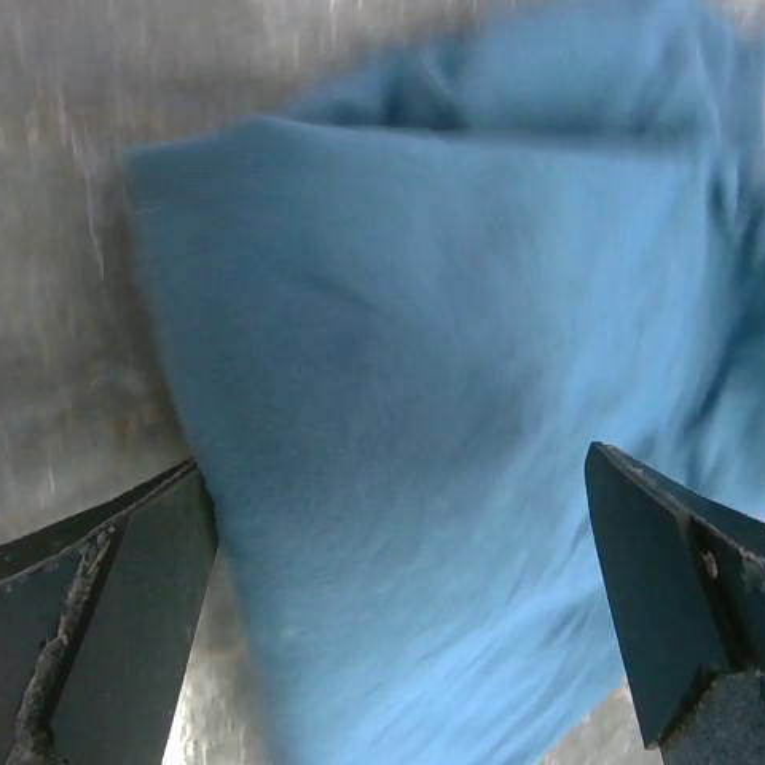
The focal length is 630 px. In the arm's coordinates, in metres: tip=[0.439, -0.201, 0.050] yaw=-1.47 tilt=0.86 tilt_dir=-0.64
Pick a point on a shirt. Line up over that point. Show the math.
Shirt: at (451, 367)
Going straight down, the gripper lands at: (324, 421)
Offset right in the picture: about 0.017 m
Offset up in the picture: about 0.020 m
Picture right, in the arm's axes = (cos(yaw), sin(yaw)) = (cos(-1.47), sin(-1.47)) = (0.101, -0.995)
Picture up, in the arm's axes = (-sin(yaw), cos(yaw)) = (0.995, 0.101)
Move = offset right * picture right + offset up * picture up = 0.017 * (0.101, -0.995) + 0.020 * (0.995, 0.101) = (0.022, -0.015) m
New position = tip + move = (0.439, -0.201) + (0.022, -0.015) = (0.461, -0.216) m
Distance to move = sqrt(0.022^2 + (-0.015)^2) = 0.027 m
Already lined up (within 0.02 m)? 0.027 >= 0.02, so no
